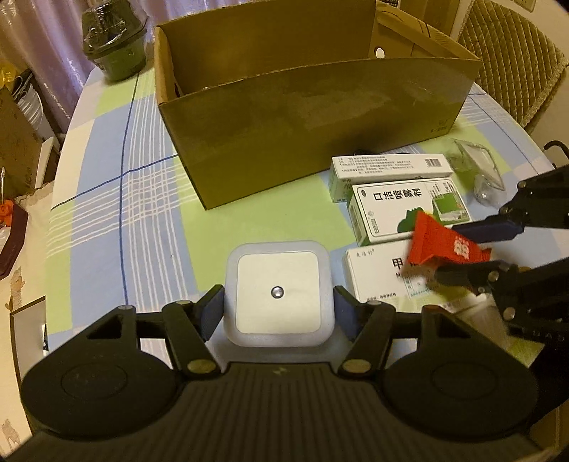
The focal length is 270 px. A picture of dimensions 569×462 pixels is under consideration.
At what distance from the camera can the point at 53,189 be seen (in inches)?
11.69

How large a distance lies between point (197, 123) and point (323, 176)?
0.519 ft

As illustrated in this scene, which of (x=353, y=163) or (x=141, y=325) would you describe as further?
(x=353, y=163)

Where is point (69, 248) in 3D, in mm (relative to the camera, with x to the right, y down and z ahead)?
(-259, 24, 251)

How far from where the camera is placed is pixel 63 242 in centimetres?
25.4

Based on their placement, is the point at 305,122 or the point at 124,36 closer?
the point at 305,122

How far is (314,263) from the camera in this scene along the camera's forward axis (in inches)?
5.40

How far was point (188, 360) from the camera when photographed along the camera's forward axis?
0.063 meters

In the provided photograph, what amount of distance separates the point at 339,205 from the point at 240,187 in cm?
10.2

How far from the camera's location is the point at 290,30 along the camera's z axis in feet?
1.062

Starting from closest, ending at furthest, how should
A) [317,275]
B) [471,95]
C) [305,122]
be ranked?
1. [317,275]
2. [305,122]
3. [471,95]

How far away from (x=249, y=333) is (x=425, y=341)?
85mm

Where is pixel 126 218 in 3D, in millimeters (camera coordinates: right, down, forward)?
(-177, -12, 270)

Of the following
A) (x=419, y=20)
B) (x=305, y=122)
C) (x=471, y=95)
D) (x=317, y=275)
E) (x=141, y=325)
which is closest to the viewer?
(x=141, y=325)

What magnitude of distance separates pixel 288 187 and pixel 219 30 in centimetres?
25.0

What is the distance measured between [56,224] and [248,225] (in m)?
0.274

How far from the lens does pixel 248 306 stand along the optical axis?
5.11 inches

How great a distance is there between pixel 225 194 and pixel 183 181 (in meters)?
0.069

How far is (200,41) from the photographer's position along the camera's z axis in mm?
290

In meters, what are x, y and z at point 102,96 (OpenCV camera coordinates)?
(-0.362, -0.268, 0.402)

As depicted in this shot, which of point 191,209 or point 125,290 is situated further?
point 191,209

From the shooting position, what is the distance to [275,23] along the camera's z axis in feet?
1.008

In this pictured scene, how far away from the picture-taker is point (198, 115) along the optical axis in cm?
16.8
